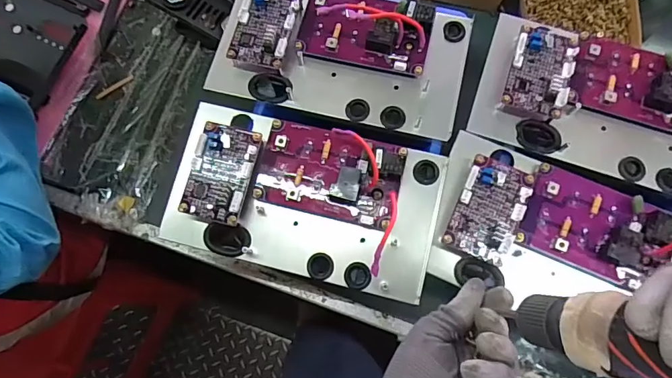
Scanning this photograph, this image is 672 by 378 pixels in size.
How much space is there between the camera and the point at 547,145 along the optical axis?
0.451 m

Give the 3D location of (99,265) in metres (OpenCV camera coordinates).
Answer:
(-0.424, 0.137, 0.799)

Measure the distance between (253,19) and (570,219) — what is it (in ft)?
1.243

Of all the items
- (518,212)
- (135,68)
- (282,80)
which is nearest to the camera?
(518,212)

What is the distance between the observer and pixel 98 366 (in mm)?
1295

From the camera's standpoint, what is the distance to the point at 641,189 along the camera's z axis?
431 millimetres

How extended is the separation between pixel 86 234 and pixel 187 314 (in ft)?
1.929

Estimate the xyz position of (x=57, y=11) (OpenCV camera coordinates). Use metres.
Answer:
(-0.378, -0.240, 0.599)

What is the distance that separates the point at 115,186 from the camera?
0.556 meters

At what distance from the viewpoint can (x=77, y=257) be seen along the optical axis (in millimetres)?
701

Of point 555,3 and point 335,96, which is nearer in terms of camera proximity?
point 335,96

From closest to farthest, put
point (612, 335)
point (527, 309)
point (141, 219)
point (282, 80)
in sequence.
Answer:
point (612, 335) → point (527, 309) → point (282, 80) → point (141, 219)

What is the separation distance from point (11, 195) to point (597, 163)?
0.600 meters

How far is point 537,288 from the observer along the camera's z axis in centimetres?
42.0

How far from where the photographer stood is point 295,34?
472mm

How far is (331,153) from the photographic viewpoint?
1.436ft

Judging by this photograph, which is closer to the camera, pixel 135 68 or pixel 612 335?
pixel 612 335

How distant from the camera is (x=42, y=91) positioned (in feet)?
1.922

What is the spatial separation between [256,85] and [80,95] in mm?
280

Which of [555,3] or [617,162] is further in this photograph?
[555,3]

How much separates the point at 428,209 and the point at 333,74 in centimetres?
17.5

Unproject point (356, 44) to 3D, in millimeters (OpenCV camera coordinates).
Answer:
(22, -155, 470)

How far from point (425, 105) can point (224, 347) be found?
105.1 cm
